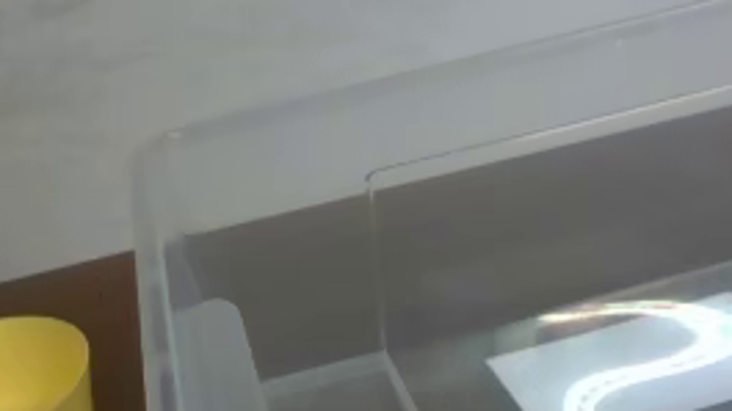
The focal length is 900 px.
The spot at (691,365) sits 39.8 centimetres from the camera.
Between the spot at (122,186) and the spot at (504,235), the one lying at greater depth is the spot at (122,186).
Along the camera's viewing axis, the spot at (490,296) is 44.1 centimetres out.
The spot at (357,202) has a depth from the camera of 40.6 centimetres.
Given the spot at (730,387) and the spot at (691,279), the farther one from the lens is the spot at (691,279).
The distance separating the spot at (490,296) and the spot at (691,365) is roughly 9.5 centimetres.
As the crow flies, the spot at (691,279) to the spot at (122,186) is 36.4 centimetres.
